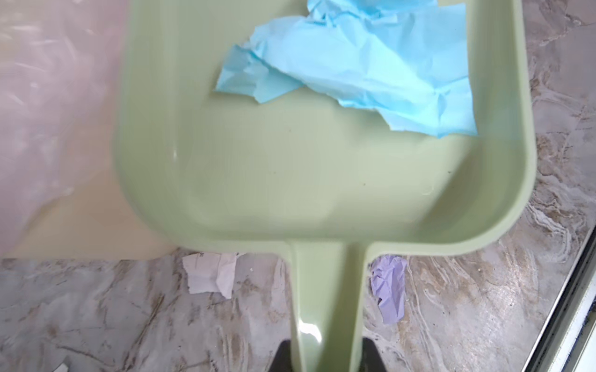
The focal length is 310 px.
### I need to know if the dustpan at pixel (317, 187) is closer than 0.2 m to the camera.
yes

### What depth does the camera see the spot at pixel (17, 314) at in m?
0.384 m or so.

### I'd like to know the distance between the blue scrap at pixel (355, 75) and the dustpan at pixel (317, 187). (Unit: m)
~0.039 m

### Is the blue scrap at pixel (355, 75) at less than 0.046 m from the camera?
no

